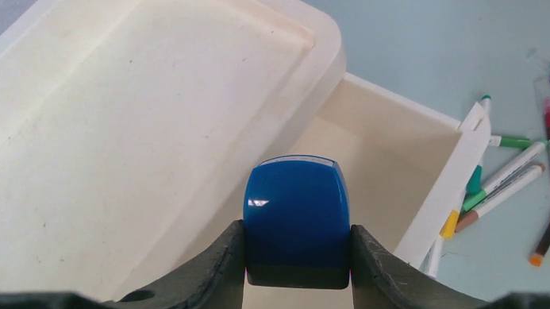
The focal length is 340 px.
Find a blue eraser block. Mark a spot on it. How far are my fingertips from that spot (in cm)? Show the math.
Where the fingertips would meet: pixel (303, 232), depth ≈ 14.9 cm
Blue eraser block: pixel (294, 210), depth ≈ 13.1 cm
Forward = object depth - fingertip depth = 13.1 - 14.9 = -1.8 cm
Right of the fingertips ≈ -0.3 cm
Down from the fingertips ≈ -1.1 cm
Total distance = sqrt(forward^2 + right^2 + down^2) = sqrt((-1.8)^2 + (-0.3)^2 + (-1.1)^2) = 2.1 cm
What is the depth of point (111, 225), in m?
0.192
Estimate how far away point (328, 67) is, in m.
0.190
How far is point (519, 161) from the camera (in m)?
0.379
